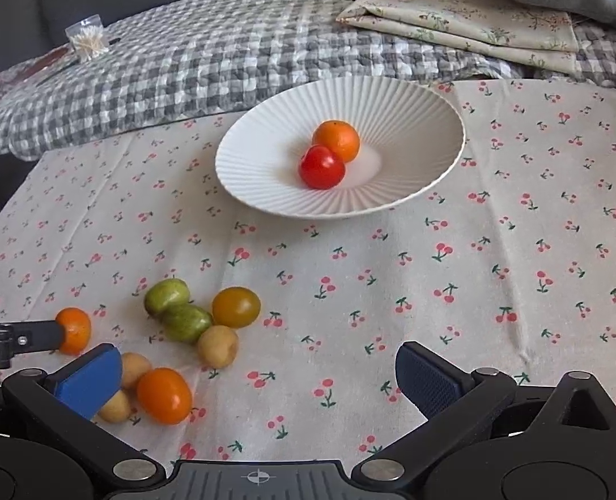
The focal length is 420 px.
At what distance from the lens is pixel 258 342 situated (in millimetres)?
273

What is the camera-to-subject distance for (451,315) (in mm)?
257

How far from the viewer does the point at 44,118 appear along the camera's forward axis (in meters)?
0.548

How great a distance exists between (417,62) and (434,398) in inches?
16.75

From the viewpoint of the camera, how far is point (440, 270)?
0.925 feet

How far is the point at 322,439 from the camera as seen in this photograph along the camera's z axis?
218 mm

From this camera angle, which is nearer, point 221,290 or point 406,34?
point 221,290

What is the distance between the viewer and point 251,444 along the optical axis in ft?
0.731

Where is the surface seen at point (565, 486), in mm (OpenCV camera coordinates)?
(40, 36, 48)

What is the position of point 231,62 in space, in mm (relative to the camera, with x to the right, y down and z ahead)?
(-92, -236, 489)

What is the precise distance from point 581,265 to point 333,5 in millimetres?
532

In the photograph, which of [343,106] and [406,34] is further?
[406,34]

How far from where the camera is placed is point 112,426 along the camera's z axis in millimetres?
243

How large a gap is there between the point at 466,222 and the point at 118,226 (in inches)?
12.68

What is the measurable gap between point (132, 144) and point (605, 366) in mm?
543

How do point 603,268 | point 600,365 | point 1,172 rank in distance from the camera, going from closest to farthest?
point 600,365 → point 603,268 → point 1,172

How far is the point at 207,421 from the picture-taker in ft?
0.778

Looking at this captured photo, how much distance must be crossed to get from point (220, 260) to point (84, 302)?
0.130 meters

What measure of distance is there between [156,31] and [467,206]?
2.133 feet

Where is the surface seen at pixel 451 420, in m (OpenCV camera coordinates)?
(0.028, 0.032, 0.072)

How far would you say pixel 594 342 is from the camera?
216mm

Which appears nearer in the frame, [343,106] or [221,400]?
[221,400]

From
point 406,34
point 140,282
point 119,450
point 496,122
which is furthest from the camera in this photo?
point 406,34
